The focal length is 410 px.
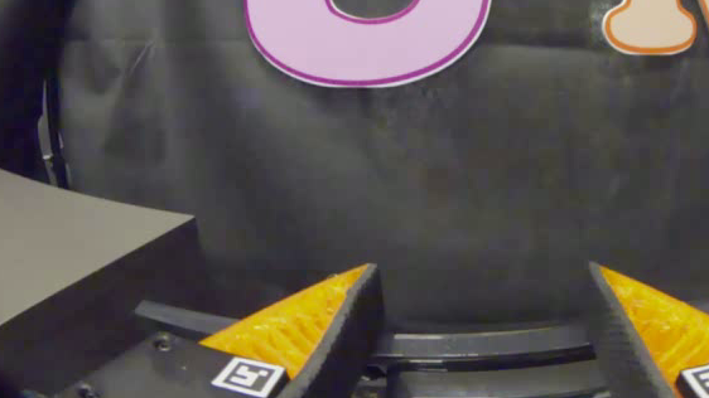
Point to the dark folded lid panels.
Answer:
[488, 350]

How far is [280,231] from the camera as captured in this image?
1.663 feet

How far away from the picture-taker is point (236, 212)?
0.518 metres

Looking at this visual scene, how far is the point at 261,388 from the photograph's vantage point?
3.19 inches

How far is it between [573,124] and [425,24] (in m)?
0.183

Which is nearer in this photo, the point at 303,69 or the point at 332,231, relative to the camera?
the point at 303,69

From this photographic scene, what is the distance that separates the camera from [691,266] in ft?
1.270

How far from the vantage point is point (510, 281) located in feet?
1.457

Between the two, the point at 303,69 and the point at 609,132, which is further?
the point at 303,69

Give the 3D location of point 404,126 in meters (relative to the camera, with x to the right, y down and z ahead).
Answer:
(0.049, -0.082, 0.402)

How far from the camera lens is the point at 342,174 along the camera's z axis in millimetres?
447

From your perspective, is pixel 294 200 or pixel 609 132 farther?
pixel 294 200

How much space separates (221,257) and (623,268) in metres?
0.516

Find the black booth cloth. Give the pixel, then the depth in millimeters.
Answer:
(488,174), 398 millimeters

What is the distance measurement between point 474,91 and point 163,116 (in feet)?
1.291

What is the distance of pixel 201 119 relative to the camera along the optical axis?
48.0cm

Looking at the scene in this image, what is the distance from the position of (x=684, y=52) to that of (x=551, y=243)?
0.913 feet

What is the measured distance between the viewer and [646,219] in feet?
1.231

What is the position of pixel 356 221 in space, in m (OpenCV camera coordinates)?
(0.001, 0.028, 0.466)
